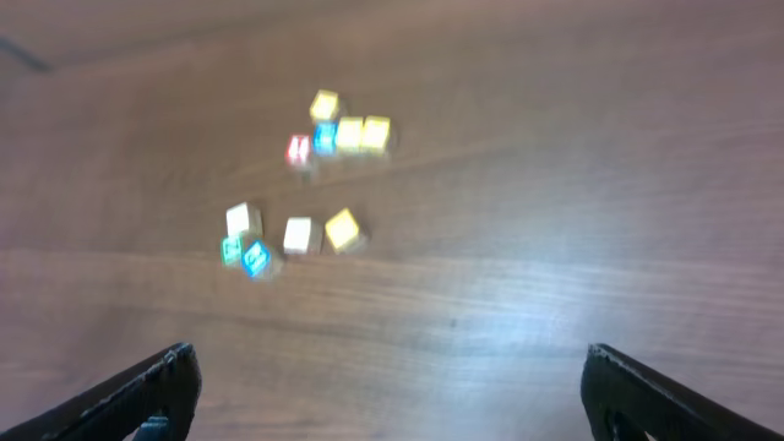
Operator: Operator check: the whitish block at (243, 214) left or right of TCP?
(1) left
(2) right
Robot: 1
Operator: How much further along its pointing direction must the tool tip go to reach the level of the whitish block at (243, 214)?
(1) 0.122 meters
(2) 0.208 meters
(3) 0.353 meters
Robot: 3
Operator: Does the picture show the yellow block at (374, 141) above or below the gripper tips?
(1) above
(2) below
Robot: 1
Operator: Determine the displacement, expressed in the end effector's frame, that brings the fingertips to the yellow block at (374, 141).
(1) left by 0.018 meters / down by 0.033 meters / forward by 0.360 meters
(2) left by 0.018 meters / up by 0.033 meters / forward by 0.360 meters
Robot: 1
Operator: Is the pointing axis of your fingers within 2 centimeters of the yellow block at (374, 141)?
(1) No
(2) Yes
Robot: 1
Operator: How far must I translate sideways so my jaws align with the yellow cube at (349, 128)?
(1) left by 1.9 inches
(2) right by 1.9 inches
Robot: 1
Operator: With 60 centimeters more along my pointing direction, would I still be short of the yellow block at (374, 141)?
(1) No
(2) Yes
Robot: 1
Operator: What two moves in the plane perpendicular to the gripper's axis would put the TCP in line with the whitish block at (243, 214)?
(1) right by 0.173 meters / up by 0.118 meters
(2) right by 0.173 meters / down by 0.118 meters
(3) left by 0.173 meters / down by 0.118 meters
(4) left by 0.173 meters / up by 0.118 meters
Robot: 3
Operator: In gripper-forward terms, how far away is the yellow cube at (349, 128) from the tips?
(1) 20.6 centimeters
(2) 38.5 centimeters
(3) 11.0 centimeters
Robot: 2
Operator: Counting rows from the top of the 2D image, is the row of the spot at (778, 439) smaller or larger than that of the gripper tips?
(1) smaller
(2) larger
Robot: 2
